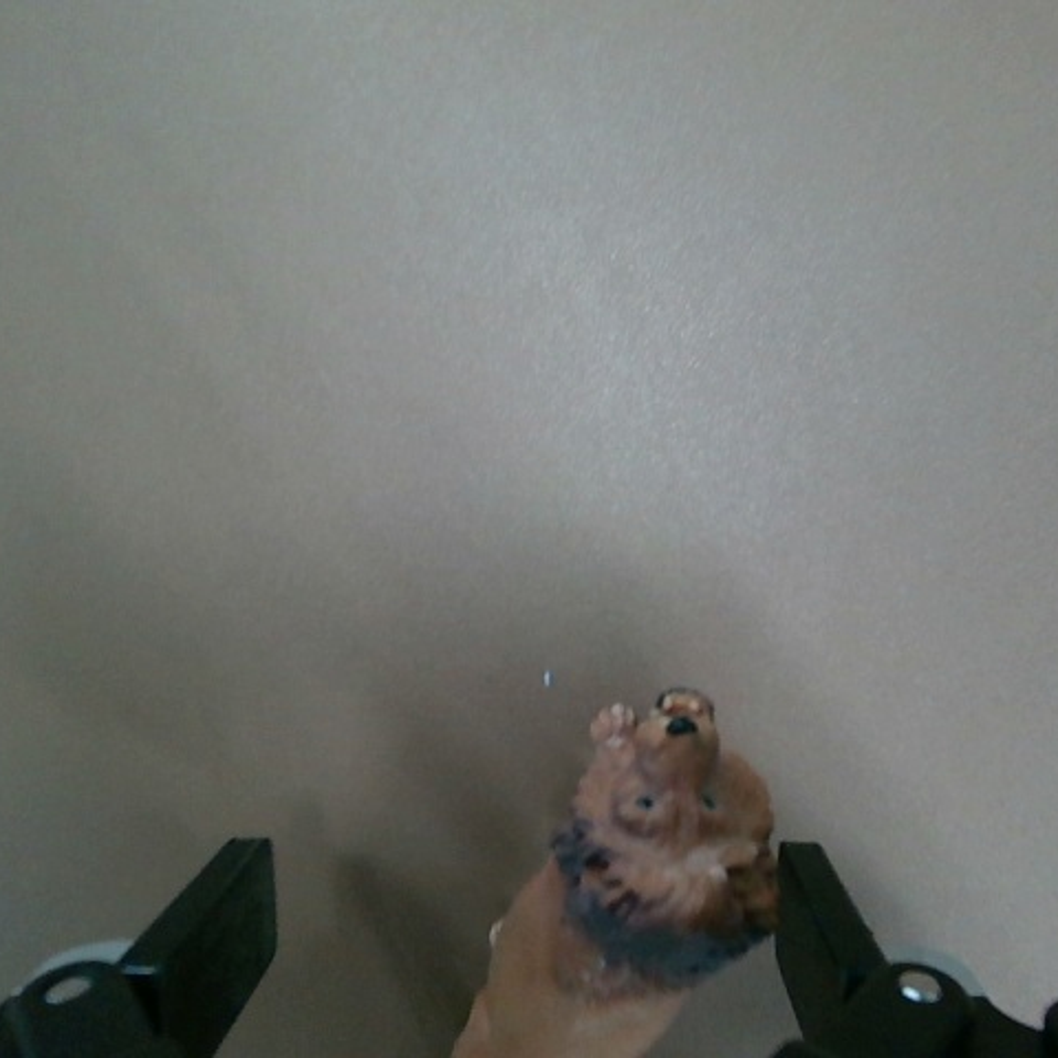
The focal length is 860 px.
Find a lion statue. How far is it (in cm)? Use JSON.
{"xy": [651, 893], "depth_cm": 13.2}
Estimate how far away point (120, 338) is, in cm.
19.1
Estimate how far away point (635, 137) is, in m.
0.183
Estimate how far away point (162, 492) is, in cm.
19.1
